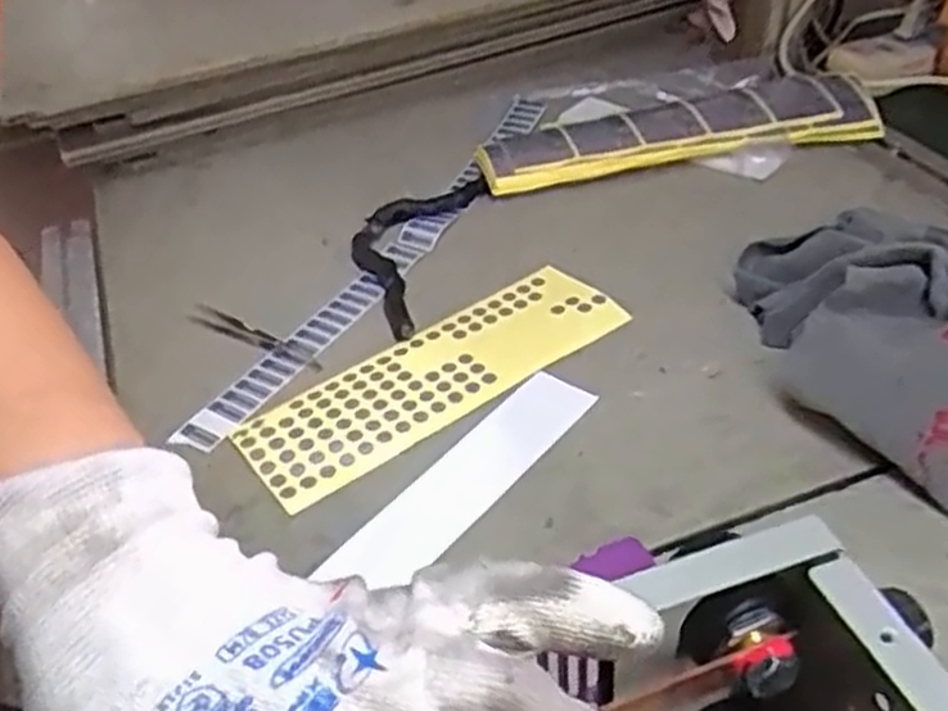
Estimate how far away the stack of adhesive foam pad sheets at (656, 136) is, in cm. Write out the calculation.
Edges: (476, 162), (873, 102)
True size ≈ 33.8 cm
Size in the image = √((873 - 476)² + (162 - 102)²) = 402 px
Focal length ≈ 940 px
Distance from the camera = focal length · true size / size in the image = 940 · 33.8 / 402 = 79.0 cm
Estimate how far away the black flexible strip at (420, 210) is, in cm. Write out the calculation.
Edges: (483, 173), (394, 339)
True size ≈ 13.9 cm
Size in the image = √((483 - 394)² + (339 - 173)²) = 188 px
Distance from the camera = focal length · true size / size in the image = 940 · 13.9 / 188 = 69.5 cm
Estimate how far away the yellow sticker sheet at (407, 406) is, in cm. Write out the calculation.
Edges: (258, 475), (590, 286)
True size ≈ 24.1 cm
Size in the image = √((590 - 258)² + (475 - 286)²) = 382 px
Distance from the camera = focal length · true size / size in the image = 940 · 24.1 / 382 = 59.3 cm
